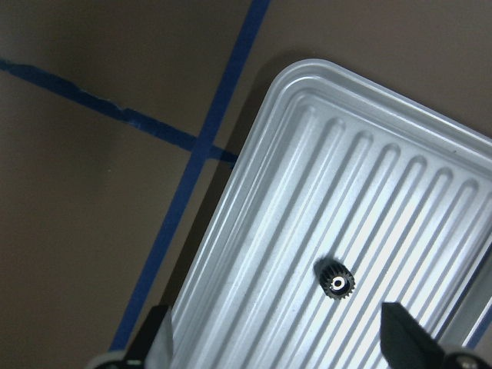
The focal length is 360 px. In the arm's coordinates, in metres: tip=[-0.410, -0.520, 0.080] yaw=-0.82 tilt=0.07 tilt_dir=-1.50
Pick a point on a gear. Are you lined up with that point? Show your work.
Gear: at (337, 280)
Spot straight below the gripper: (259, 253)
Error right in the image ≈ 0.051 m
Error up in the image ≈ -0.020 m
Image right, in the arm's axes = (cos(yaw), sin(yaw)) = (cos(-0.82), sin(-0.82)) = (0.682, -0.731)
Image up, in the arm's axes = (-sin(yaw), cos(yaw)) = (0.731, 0.682)
Move = error right × image right + error up × image up = 0.051 × (0.682, -0.731) + (-0.020) × (0.731, 0.682) = (0.020, -0.051) m
Target = tip + move = (-0.410, -0.520) + (0.020, -0.051) = (-0.390, -0.571) m
Distance to move = √(0.020² + (-0.051)²) = 0.055 m
Lined up (within 0.02 m)? 0.055 ≥ 0.02, so no
